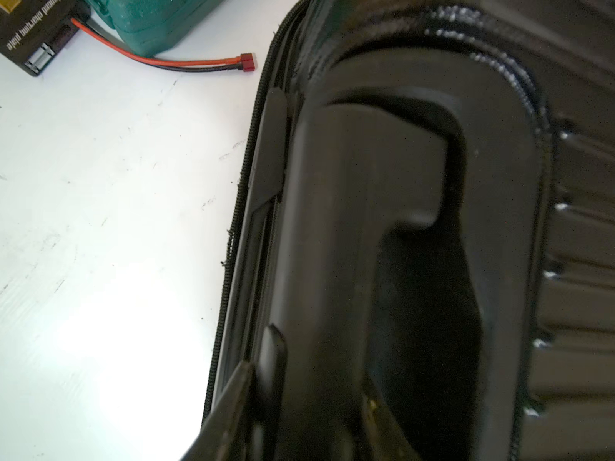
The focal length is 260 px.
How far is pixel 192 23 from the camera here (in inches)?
8.56

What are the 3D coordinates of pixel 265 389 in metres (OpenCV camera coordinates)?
(-0.012, 0.042, 0.073)

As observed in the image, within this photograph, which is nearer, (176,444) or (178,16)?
(178,16)

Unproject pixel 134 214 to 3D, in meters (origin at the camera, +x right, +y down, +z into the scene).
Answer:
(-0.150, -0.013, 0.219)

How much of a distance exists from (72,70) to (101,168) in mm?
74

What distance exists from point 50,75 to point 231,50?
5.69 inches

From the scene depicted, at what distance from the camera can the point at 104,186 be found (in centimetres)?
21.1

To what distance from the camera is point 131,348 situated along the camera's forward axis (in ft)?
0.730

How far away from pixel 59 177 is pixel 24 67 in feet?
0.246

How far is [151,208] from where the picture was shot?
0.223 meters

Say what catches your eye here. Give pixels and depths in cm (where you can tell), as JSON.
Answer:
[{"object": "red plug", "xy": [247, 62], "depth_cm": 23.8}, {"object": "side handle", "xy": [332, 239]}, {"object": "zipper track", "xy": [228, 256]}]

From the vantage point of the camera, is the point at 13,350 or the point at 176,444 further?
the point at 176,444

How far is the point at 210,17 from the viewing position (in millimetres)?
231

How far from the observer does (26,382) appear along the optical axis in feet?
0.657

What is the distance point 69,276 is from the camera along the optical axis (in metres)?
0.206

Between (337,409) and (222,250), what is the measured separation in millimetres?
196

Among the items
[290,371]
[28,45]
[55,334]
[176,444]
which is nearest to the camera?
[290,371]

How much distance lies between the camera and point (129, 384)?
22.3cm
